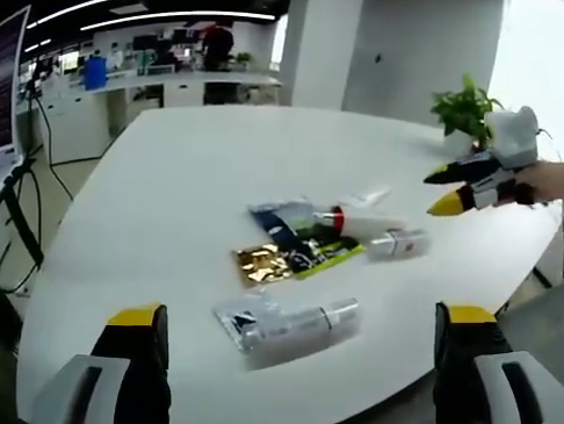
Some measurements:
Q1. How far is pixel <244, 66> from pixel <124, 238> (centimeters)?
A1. Roughly 366.0 cm in a straight line.

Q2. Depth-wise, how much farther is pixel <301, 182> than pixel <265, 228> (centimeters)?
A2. 13.2 cm more distance.

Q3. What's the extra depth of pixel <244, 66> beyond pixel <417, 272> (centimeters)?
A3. 288.6 cm, approximately.

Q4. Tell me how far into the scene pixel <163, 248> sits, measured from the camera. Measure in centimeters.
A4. I'd say 30.5 cm.

